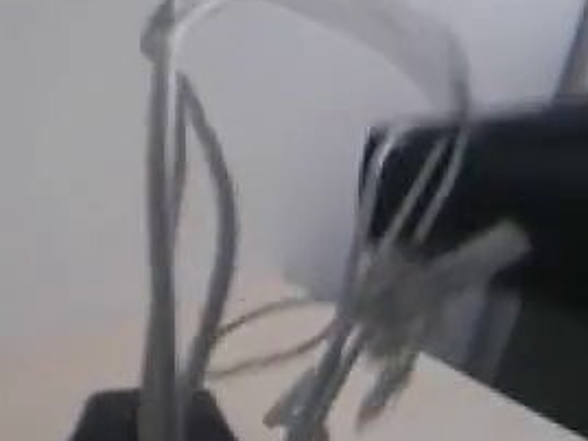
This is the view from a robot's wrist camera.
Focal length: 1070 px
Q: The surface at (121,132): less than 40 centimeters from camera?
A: No.
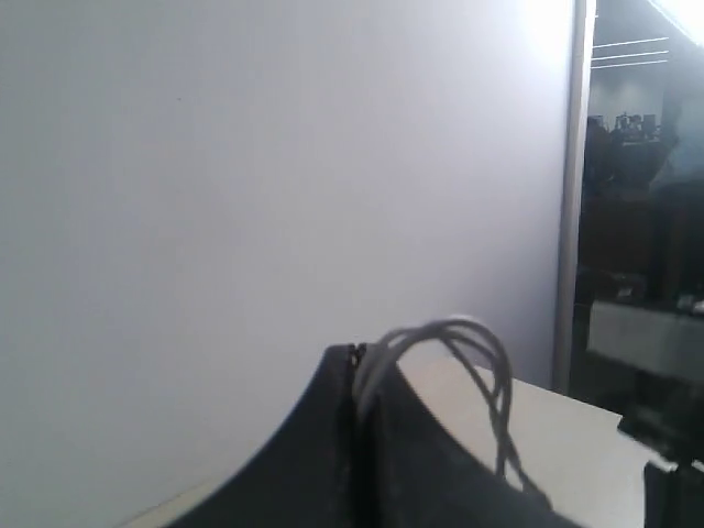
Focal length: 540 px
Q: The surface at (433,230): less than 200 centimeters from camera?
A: Yes.
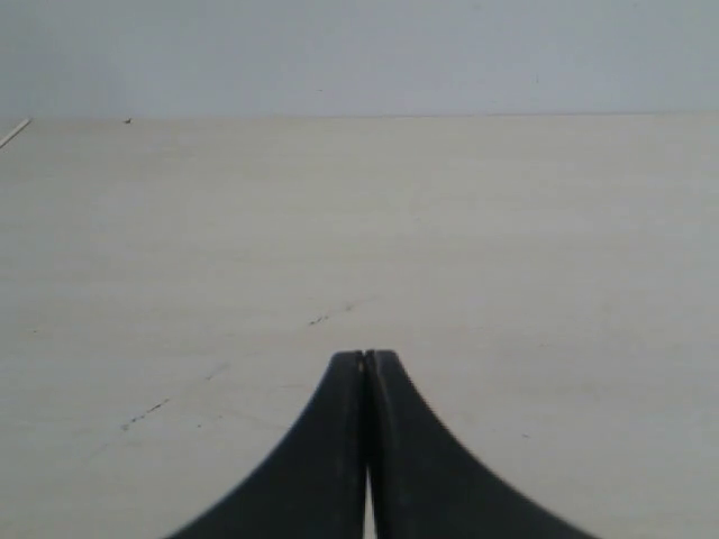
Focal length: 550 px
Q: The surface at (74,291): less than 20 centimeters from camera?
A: No.
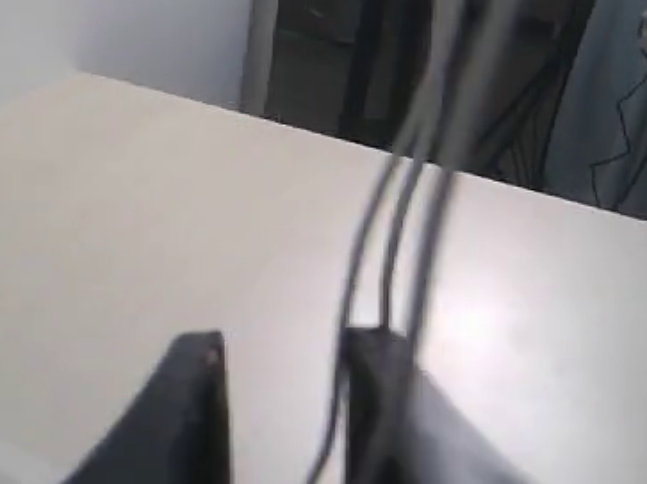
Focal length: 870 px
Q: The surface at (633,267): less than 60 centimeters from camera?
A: No.
